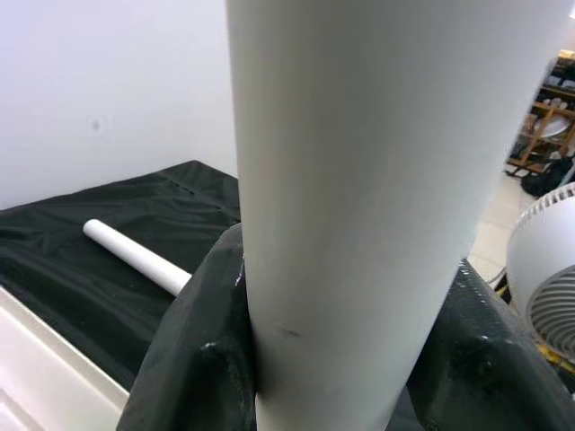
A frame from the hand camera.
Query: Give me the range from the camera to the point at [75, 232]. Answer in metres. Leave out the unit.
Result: 0.531
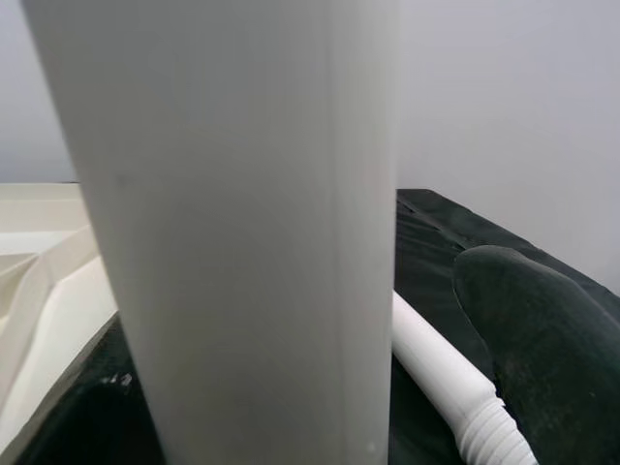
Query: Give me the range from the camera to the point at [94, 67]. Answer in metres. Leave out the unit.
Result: 0.069
